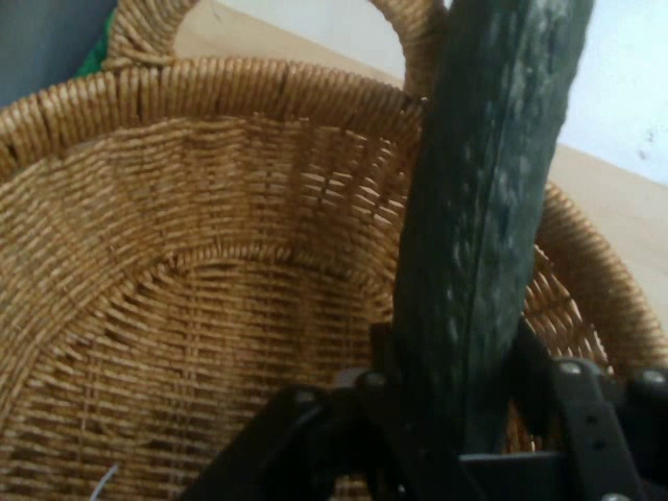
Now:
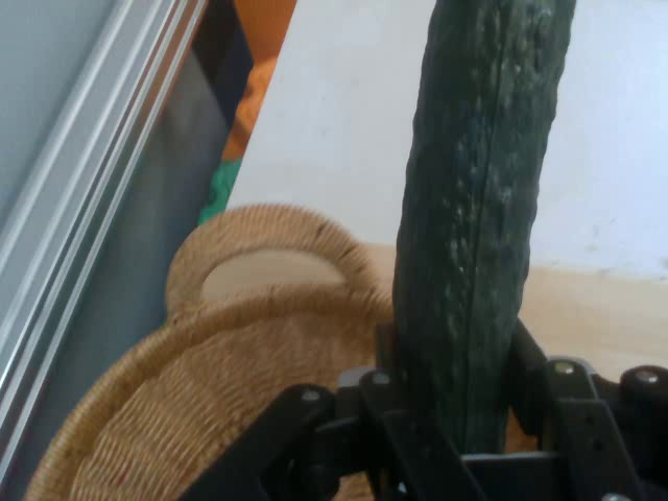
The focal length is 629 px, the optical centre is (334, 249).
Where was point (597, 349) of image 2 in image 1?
[636, 275]
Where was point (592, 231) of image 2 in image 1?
[647, 137]
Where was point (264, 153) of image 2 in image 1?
out of view
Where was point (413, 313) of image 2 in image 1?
moved
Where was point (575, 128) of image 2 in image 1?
[645, 14]
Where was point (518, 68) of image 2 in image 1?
moved
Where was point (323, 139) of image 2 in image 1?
out of view
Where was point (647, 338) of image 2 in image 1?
out of view
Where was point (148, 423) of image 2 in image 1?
[32, 237]
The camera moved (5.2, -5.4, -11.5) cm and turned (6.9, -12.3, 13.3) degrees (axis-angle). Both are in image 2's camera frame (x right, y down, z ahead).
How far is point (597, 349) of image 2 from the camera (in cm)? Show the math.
In image 1: (636, 275)
Lens distortion: small
Corrected for the turn = (636, 275) rotated by (-6.9, 12.3, -13.3) degrees = (833, 262)
Parallax in x = 833 - 597 = 236 px
Pixels from centre = 833 - 334 = 499 px
Depth = (focal length · move right - pixels from centre · move ahead) / parallax = (629 · 5.2 - 499 · (-11.5)) / 236 = (3270.8 - (-5738.5)) / 236 = 9009.3 / 236 = 38.2 cm
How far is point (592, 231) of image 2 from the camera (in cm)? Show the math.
In image 1: (647, 137)
Lens distortion: small
Corrected for the turn = (647, 137) rotated by (-6.9, 12.3, -13.3) degrees = (796, 110)
Parallax in x = 796 - 592 = 204 px
Pixels from centre = 796 - 334 = 462 px
Depth = (focal length · move right - pixels from centre · move ahead) / parallax = (629 · 5.2 - 462 · (-11.5)) / 204 = (3270.8 - (-5313)) / 204 = 8583.8 / 204 = 42.1 cm
